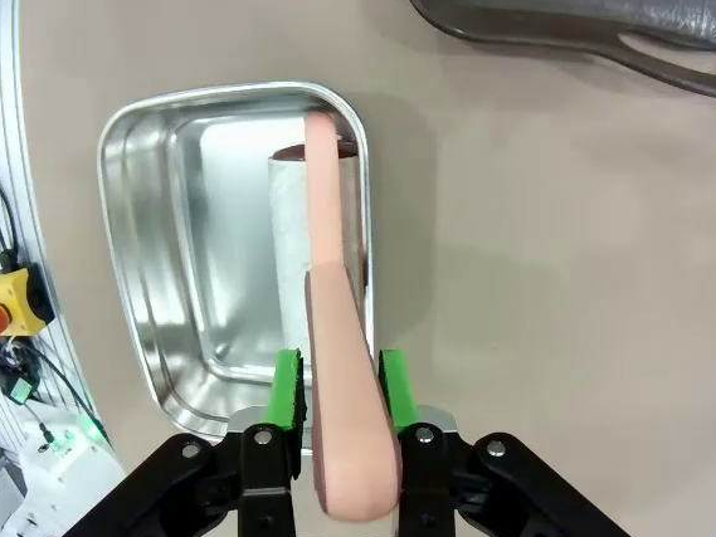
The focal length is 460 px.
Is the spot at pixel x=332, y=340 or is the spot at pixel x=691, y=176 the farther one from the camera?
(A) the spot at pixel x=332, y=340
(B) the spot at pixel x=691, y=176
(B)
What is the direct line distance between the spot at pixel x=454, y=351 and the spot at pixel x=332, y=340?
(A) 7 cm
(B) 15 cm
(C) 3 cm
(B)
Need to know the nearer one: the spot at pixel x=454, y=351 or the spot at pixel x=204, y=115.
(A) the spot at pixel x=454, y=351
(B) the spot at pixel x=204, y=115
(B)
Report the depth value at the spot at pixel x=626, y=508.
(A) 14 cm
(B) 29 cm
(B)
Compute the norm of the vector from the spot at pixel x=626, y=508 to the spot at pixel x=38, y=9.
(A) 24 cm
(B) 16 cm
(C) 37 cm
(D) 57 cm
(D)
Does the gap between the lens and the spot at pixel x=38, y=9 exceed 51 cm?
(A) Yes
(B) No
(B)
